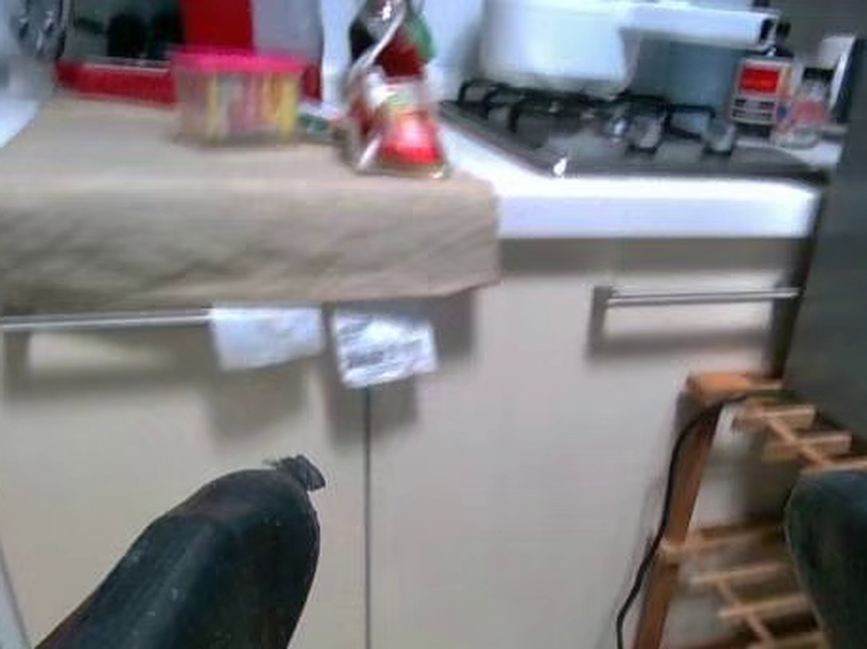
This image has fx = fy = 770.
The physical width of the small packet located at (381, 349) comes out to 2 inches.
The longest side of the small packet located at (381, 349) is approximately 3 inches.
